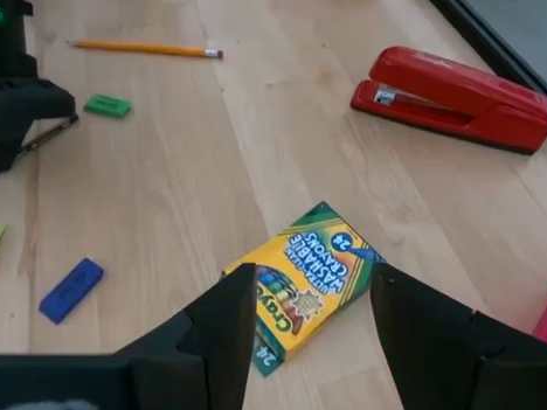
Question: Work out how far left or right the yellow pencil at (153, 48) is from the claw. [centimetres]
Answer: Just about 15.7 cm to the left.

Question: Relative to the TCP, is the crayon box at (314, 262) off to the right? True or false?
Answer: true

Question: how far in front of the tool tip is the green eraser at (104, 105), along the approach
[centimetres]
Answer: I'd say 30.9 cm.

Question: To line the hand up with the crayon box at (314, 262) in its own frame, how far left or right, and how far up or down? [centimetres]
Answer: Shift 1.6 cm to the right and 7.7 cm down.

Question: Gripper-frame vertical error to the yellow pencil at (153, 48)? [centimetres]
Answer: You'd move 7.9 cm up.

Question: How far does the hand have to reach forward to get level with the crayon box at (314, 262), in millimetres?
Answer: Close to 151 mm.

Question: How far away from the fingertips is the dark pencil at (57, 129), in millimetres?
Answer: I estimate 373 mm.

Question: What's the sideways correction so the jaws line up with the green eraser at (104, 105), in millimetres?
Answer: Should be 191 mm to the left.

